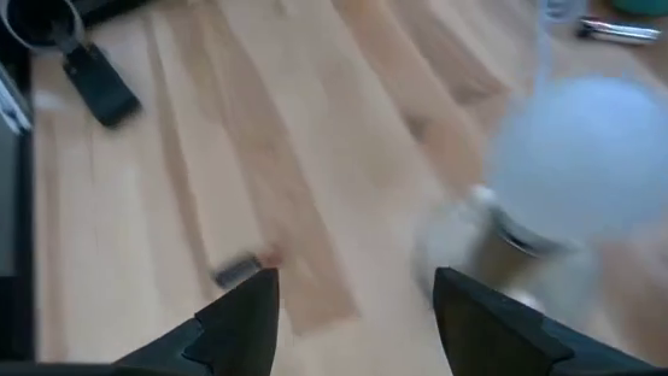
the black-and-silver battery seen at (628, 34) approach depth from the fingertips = 22.3 centimetres.
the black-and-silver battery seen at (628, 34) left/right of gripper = Right.
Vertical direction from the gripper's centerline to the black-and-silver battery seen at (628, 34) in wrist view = Up.
